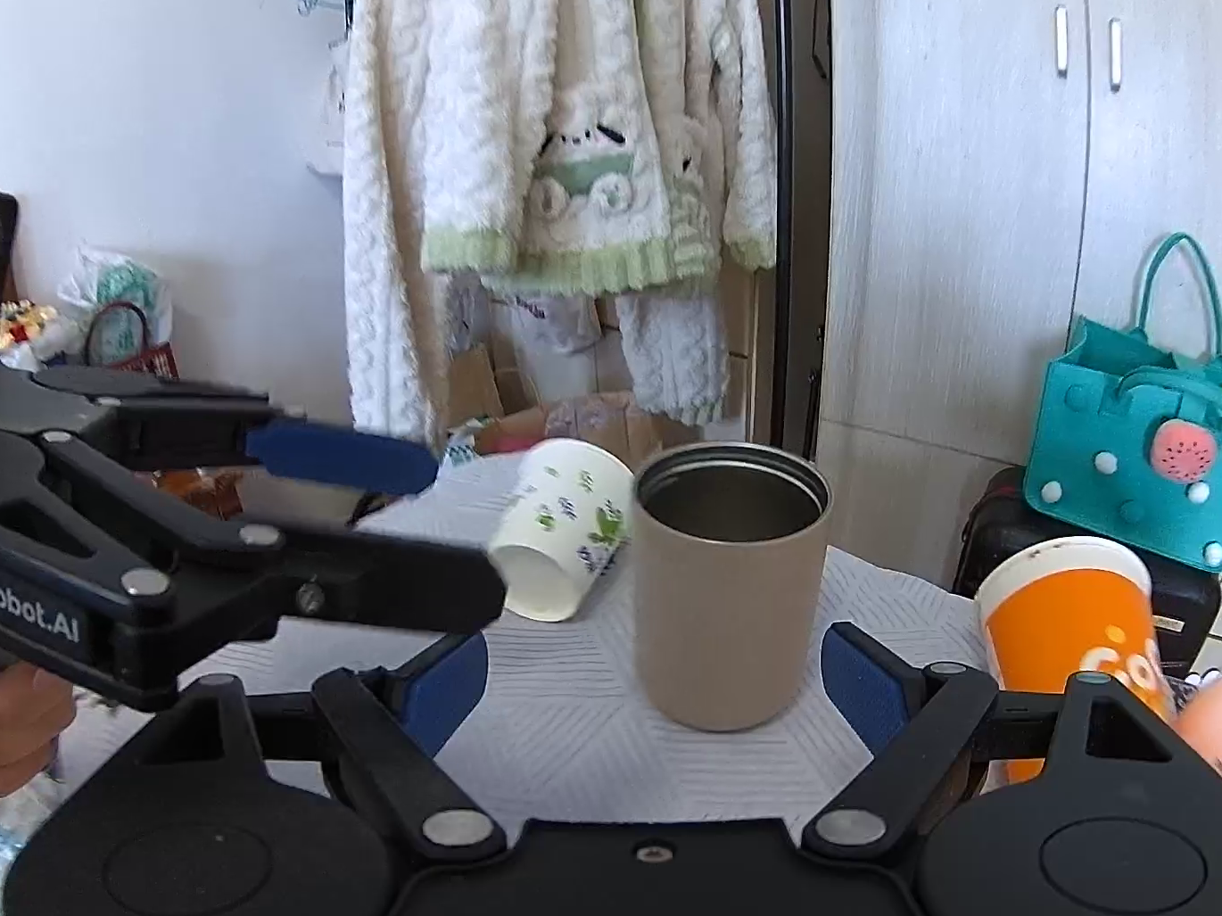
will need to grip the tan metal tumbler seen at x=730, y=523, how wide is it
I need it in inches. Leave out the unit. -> 2.7
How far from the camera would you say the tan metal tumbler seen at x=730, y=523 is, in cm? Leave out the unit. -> 26.6
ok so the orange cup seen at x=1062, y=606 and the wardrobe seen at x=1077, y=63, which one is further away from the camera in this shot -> wardrobe
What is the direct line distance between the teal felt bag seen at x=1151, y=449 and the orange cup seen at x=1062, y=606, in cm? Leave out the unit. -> 48.6
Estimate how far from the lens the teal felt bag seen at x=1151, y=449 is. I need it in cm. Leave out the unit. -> 54.7
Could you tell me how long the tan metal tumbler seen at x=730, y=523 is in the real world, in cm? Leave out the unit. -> 12.0
